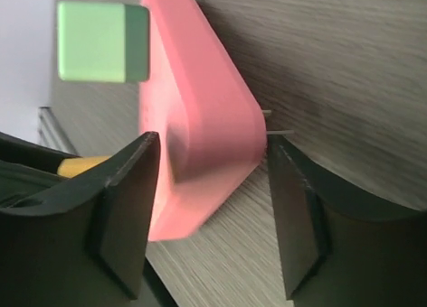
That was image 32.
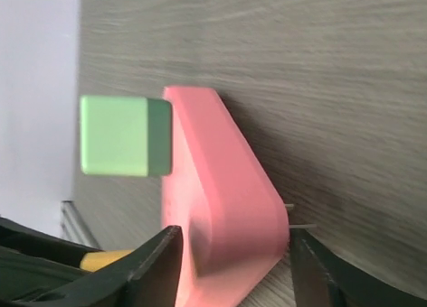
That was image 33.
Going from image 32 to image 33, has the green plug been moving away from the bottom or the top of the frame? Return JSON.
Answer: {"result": "the top"}
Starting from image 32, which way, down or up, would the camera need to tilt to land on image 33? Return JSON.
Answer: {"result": "up"}
